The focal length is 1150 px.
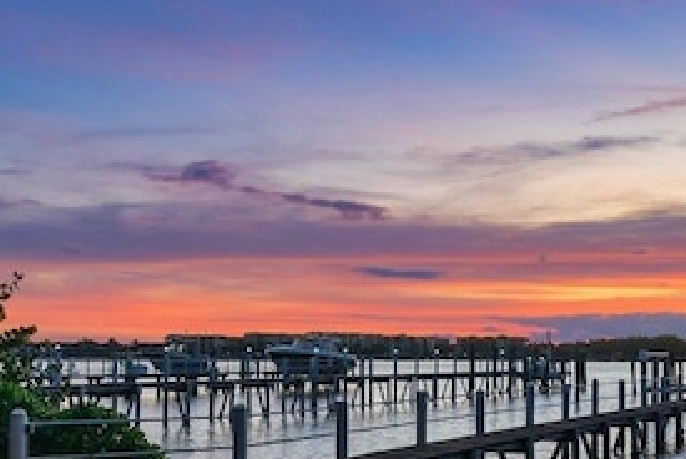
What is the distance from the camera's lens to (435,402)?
61.4 metres

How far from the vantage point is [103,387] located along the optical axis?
1660 inches

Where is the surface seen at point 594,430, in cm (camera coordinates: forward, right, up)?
(3176, 709, -565)

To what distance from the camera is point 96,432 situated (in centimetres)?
1535

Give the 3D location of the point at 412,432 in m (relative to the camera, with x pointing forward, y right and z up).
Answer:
(42.07, 2.59, -7.50)

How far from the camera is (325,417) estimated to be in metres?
51.7

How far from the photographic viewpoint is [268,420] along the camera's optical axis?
49457mm

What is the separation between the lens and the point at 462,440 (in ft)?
76.1

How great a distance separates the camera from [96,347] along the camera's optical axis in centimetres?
7058

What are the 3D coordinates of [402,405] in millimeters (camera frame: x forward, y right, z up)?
(62918, 3318, -9691)

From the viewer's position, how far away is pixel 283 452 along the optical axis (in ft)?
109

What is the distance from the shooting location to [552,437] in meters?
28.4
